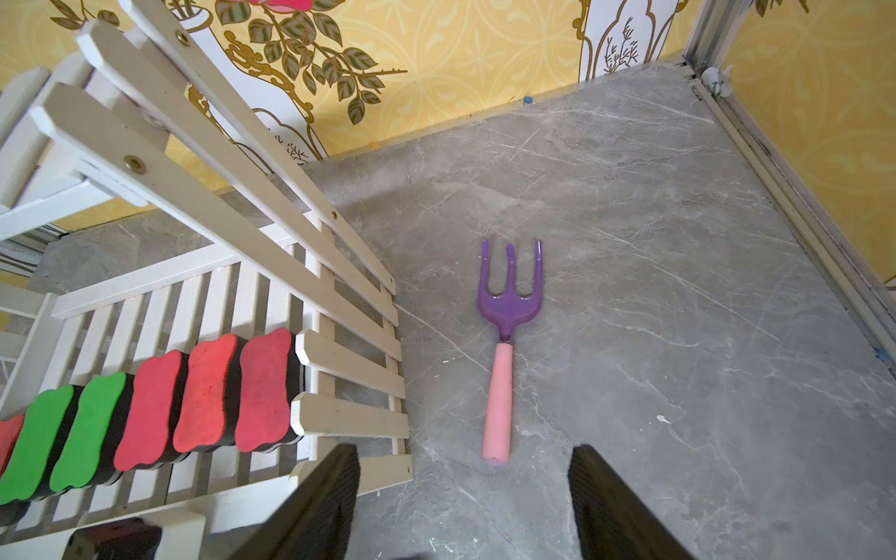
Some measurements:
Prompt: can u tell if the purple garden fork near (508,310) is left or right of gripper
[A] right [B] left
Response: [A]

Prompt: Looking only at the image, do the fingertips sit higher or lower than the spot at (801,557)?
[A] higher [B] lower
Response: [A]

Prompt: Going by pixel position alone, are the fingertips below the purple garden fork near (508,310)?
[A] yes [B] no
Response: [A]

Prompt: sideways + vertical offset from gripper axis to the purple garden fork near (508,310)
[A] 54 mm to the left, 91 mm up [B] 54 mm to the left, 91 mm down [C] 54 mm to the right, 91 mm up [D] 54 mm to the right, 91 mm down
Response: [D]

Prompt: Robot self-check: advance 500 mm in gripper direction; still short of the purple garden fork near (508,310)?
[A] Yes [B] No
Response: [B]

